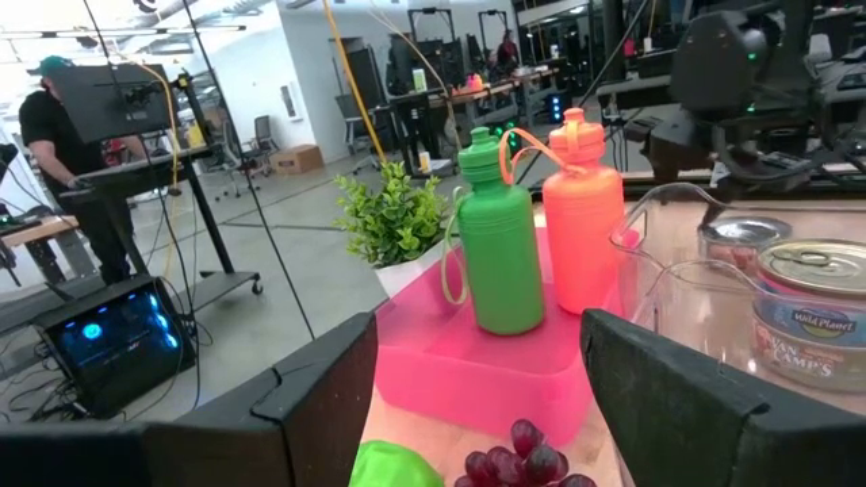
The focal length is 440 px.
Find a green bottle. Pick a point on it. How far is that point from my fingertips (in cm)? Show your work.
Where the fingertips would meet: pixel (477, 324), depth ≈ 11.0 cm
Green bottle: pixel (498, 230), depth ≈ 38.3 cm
Forward = object depth − fingertip depth = 38.3 − 11.0 = 27.3 cm
Right of the fingertips ≈ 4.4 cm
Down from the fingertips ≈ -3.4 cm
Total distance = √(forward² + right² + down²) = √(27.3² + 4.4² + (-3.4)²) = 27.9 cm
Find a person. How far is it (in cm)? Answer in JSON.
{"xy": [54, 149], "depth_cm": 246.6}
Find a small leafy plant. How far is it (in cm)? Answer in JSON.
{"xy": [393, 217], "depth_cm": 45.1}
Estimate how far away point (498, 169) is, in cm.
37.4
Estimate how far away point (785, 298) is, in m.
0.280
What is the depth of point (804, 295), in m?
0.284
